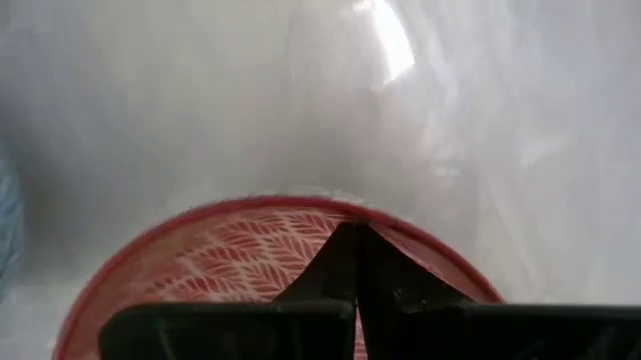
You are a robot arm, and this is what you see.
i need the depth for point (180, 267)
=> ~132 mm
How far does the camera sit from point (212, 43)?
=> ~118 mm
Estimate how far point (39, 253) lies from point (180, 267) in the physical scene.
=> ~60 mm
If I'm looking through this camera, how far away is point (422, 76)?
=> ~118 mm
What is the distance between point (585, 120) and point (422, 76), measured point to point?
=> ~62 mm
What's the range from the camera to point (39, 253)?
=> ~135 mm
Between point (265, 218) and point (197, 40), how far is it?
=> ~69 mm
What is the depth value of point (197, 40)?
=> ~118 mm
